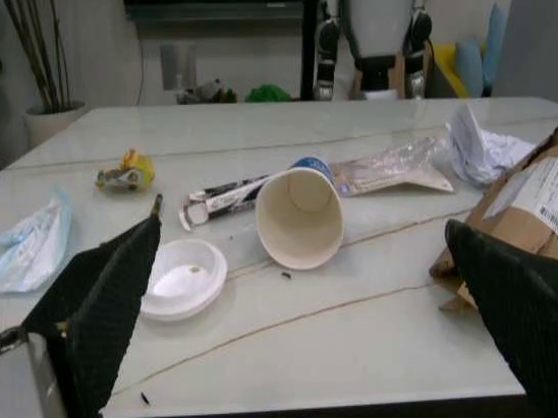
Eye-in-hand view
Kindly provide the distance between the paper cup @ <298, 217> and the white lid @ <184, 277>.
Somewhere around 12.8 centimetres.
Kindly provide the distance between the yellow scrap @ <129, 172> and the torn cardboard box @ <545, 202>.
Somewhere around 48.1 centimetres.
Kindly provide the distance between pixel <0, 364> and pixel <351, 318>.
Somewhere around 27.3 centimetres.
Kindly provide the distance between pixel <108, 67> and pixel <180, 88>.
Somewhere around 81.8 centimetres.
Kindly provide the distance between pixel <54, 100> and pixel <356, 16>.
Somewhere around 213.2 centimetres.
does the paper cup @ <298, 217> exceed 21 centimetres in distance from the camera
Yep
